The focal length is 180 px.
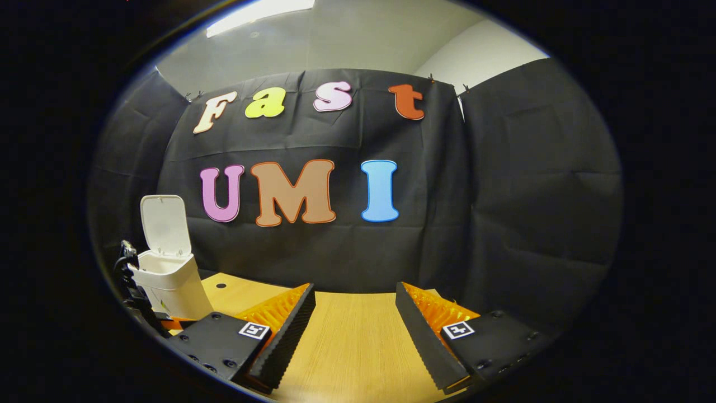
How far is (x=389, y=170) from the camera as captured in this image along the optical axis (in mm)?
744

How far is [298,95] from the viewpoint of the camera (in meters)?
0.71

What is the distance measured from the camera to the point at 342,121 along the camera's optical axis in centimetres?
70.9

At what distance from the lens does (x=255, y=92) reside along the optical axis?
68.2 centimetres

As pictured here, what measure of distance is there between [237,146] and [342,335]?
989 mm

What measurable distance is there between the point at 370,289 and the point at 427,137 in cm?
83.9

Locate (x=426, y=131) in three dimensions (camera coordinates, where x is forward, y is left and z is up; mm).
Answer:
(717, -343, 457)

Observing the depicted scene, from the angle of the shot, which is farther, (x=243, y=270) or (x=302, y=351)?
(x=243, y=270)

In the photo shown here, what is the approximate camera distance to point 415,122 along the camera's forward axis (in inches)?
28.53

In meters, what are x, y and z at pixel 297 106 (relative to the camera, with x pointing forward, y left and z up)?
(0.724, 0.271, 0.633)

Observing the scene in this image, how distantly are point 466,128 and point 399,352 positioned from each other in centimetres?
112.4

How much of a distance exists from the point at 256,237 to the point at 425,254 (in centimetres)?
78.2

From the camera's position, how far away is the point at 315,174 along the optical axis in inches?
29.24

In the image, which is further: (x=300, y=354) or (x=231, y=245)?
(x=231, y=245)

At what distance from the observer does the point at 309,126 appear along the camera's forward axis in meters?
0.73

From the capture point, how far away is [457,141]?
716 mm

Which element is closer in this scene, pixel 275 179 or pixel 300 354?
pixel 300 354

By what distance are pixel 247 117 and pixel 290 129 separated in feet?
0.91

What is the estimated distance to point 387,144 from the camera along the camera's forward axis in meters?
0.73

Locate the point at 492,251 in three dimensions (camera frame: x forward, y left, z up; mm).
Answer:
(637, -626, -164)

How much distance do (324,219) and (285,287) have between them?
424mm
